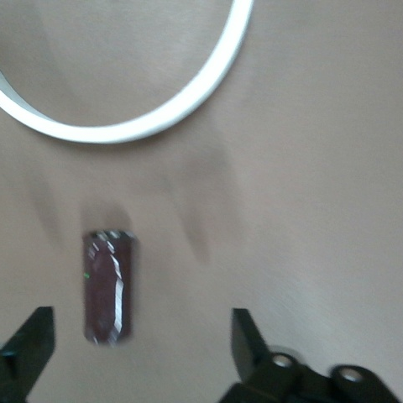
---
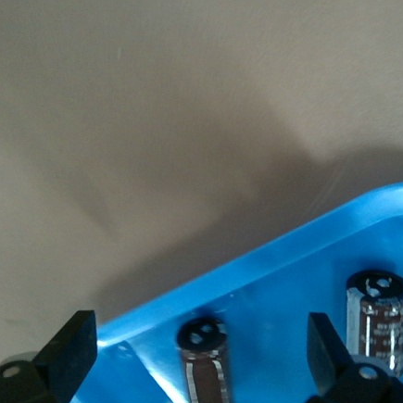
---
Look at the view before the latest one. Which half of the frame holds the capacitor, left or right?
Left
